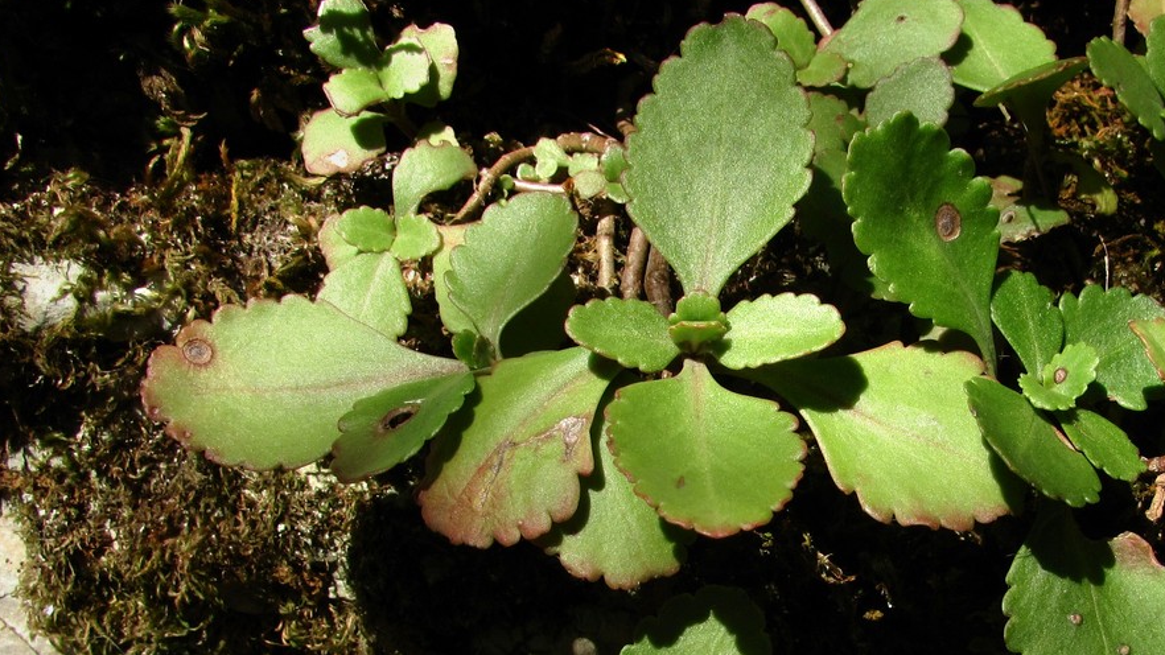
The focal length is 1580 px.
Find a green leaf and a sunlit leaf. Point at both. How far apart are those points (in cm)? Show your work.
Green leaf: pixel (275, 379), depth ≈ 26.1 cm
Sunlit leaf: pixel (717, 152), depth ≈ 26.3 cm
Difference across the image ≈ 8.2 cm
Depth difference = 26.3 − 26.1 = 0.2 cm
Straight-line distance = √(difference across the image² + depth difference²) = √(8.2² + 0.2²) = 8.2 cm
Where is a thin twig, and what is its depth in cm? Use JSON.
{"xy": [529, 153], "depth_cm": 29.2}
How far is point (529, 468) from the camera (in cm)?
25.4
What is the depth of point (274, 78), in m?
0.303
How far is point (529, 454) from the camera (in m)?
0.255
